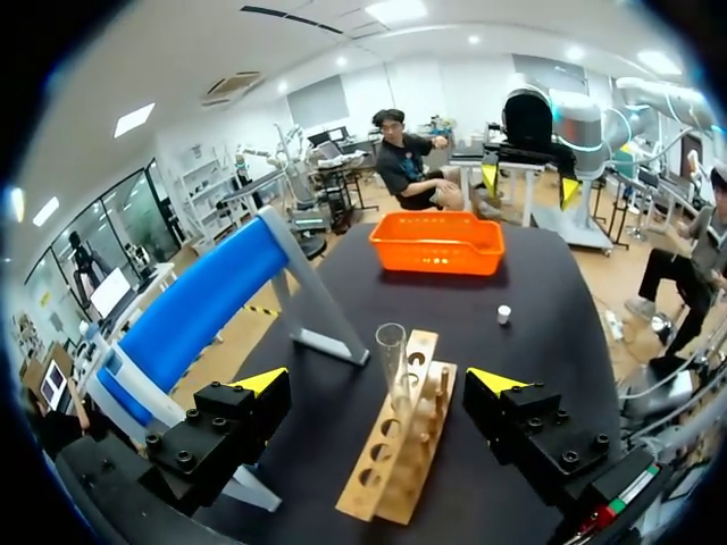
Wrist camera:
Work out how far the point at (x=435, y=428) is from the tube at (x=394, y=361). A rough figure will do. about 7 inches
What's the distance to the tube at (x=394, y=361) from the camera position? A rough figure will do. about 7 inches
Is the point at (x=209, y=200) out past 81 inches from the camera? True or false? true
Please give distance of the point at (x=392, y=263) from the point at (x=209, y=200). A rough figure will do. about 178 inches
